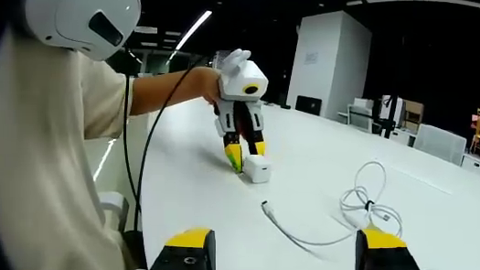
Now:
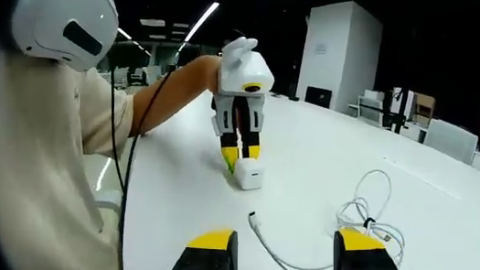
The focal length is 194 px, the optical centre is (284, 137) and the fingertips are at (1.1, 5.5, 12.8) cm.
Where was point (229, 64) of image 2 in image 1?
[230, 71]
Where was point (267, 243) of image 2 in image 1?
[281, 225]
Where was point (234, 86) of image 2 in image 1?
[235, 89]
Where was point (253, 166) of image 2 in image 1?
[262, 161]
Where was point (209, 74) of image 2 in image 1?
[210, 82]
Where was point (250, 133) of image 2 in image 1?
[253, 131]
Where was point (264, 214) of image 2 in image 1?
[274, 202]
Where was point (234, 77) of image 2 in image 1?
[235, 81]
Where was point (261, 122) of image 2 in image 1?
[262, 122]
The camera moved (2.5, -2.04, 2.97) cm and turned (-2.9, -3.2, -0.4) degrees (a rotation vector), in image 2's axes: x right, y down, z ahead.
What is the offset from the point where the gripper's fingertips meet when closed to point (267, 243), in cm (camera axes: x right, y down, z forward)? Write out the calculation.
Same point in image 1: (281, 225)
Lens distortion: too large to triangulate
Depth by eye ~ 18.0 cm
Right of the camera ~ -1.8 cm
Down from the camera ~ 11.1 cm
Offset = (right, down, depth) - fingertips = (-1.8, 11.1, 18.0) - (1.1, 5.5, 12.8) = (-2.9, 5.6, 5.2) cm
Between the fingers? no
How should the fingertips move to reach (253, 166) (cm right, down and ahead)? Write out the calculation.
Same point in image 1: (262, 161)
Lens distortion: small
Corrected for the turn = (262, 161) rotated by (2.9, 3.2, 0.4) degrees = (273, 151)
Disparity in x = 273 - 253 = 20 px
Pixels from centre = 273 - 284 = -11 px
Depth = (focal length * move right - pixels from centre * move ahead) / disparity = (194 * 2.5 - (-11) * 2.97) / 20 = (485 - (-32.67)) / 20 = 517.67 / 20 = 25.9 cm
Right of the camera = (x - centre x) * depth / focal length = (253 - 284) * 25.9 / 194 = -4.1 cm
Down from the camera = (y - centre y) * depth / focal length = (166 - 137) * 25.9 / 194 = 3.9 cm
Offset = (right, down, depth) - fingertips = (-4.1, 3.9, 25.9) - (1.1, 5.5, 12.8) = (-5.2, -1.6, 13.1) cm
Between the fingers? no
